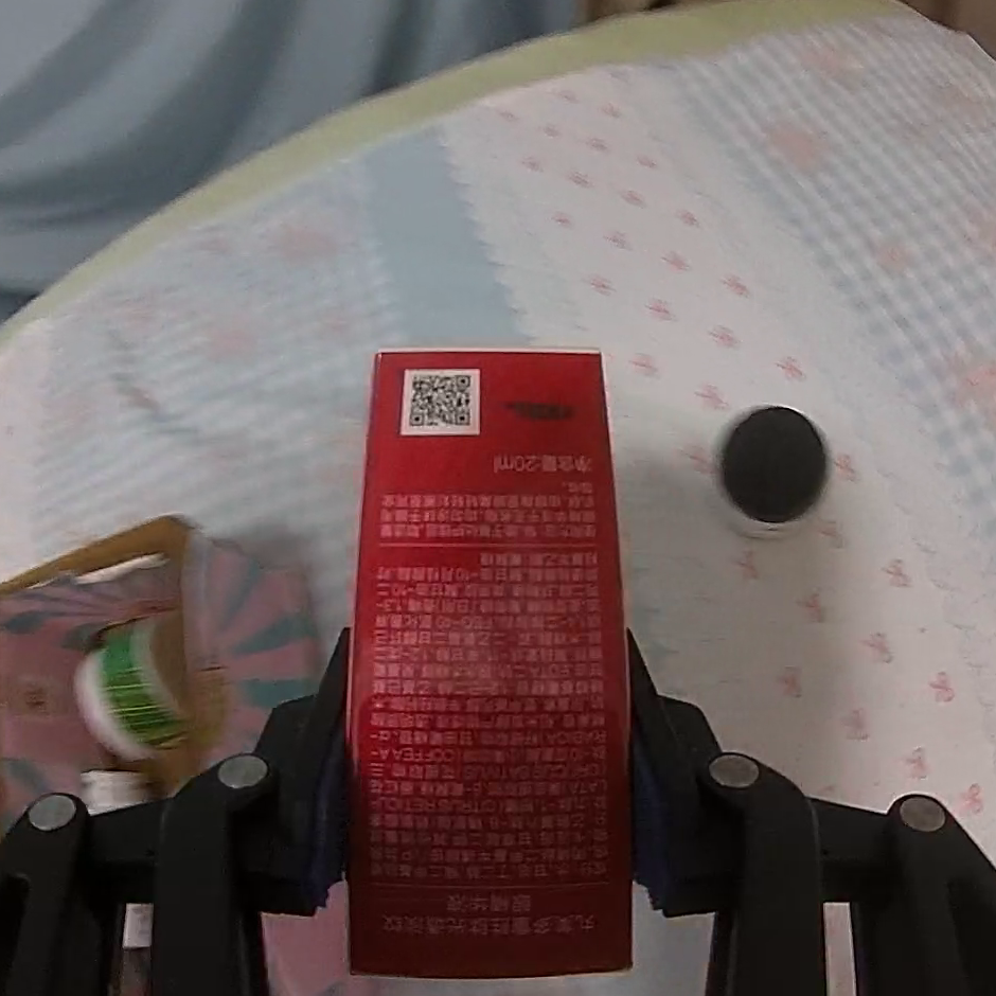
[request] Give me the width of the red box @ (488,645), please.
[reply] 1.5 in
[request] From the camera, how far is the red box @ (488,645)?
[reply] 3.4 in
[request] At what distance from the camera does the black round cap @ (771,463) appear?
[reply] 10.5 in
